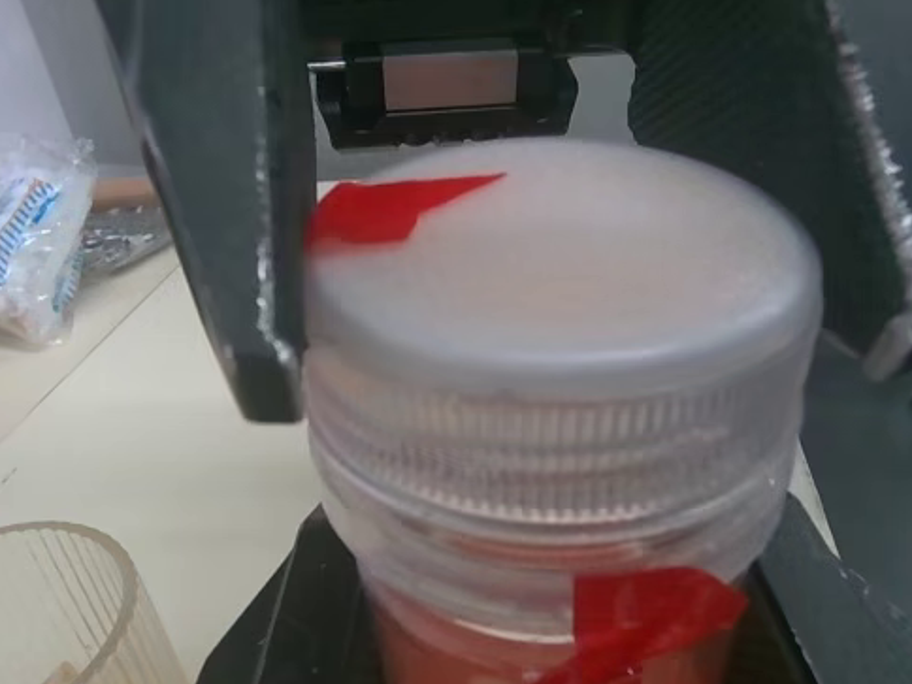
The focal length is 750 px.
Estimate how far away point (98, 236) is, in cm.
51.1
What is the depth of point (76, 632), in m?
0.196
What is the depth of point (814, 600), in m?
0.061
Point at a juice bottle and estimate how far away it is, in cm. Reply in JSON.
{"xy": [577, 586], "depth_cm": 5.2}
